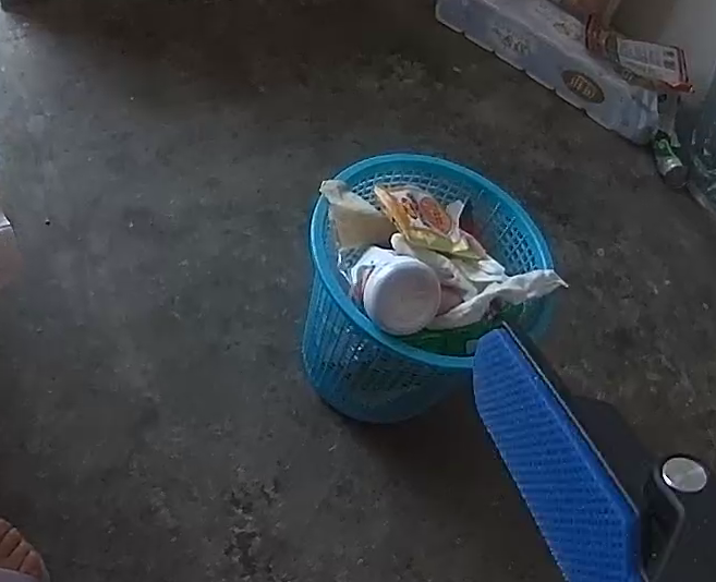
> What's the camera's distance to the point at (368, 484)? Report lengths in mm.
roughly 722 mm
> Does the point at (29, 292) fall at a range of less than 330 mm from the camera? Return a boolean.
false
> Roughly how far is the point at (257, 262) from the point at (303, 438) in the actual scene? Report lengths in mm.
roughly 242 mm
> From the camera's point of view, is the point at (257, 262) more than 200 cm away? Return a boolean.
false
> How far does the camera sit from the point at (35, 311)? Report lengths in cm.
roughly 71.9 cm
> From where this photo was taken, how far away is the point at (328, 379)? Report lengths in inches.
roughly 28.0 in
